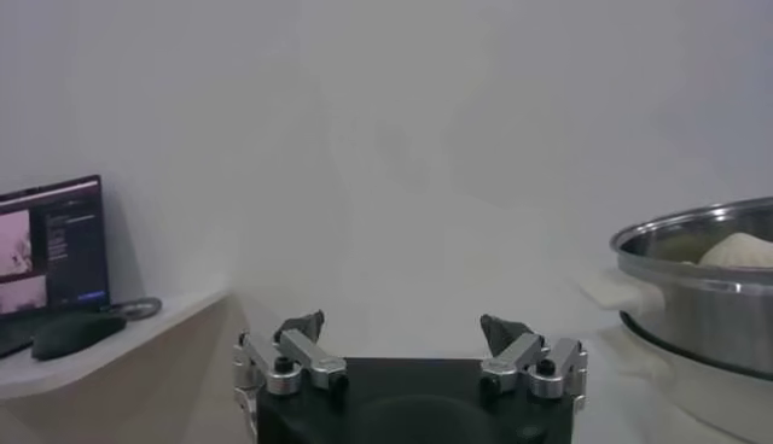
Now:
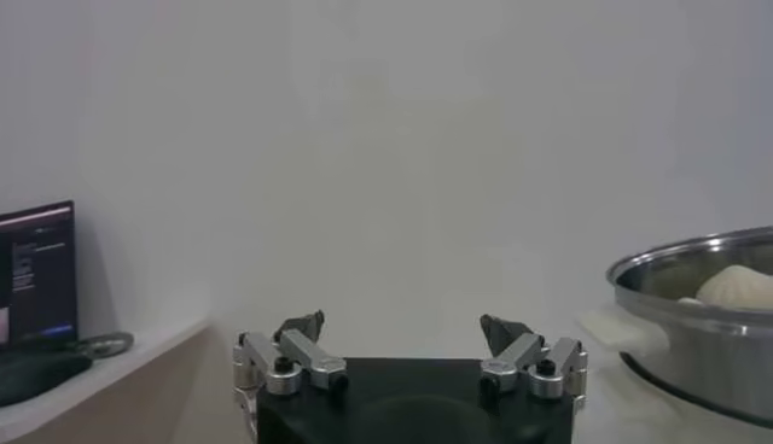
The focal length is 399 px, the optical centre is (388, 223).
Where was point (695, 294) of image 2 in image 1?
[698, 260]
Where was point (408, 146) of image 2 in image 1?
[421, 120]
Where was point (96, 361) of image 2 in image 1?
[128, 322]
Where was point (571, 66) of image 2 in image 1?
[585, 38]
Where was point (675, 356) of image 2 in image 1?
[670, 314]
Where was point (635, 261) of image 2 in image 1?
[640, 229]
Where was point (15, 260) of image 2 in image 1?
[49, 231]
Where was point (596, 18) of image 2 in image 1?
out of view
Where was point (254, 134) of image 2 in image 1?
[270, 109]
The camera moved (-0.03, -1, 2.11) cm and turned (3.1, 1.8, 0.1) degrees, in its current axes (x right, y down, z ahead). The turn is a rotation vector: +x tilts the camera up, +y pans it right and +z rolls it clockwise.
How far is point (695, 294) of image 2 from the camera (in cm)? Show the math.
Match in image 1: (698, 260)
Lens distortion: small
With the camera's turn undone = (698, 260) rotated by (-3.1, -1.8, -0.1) degrees = (680, 280)
Shift in x = 680 − 695 = -15 px
Pixels from centre = 680 − 388 = 292 px
Depth = (focal length × move right − pixels from centre × move ahead) / shift = (399 × (-0.03) − 292 × 2.11) / (-15) = (-11.97 − 616.12) / (-15) = -628.09 / (-15) = 41.9 cm
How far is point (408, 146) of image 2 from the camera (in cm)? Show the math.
Match in image 1: (421, 120)
Lens distortion: small
With the camera's turn undone = (421, 120) rotated by (-3.1, -1.8, -0.1) degrees = (408, 143)
Shift in y = 143 − 146 = -3 px, too small to triangulate
Depth ≈ 67.3 cm
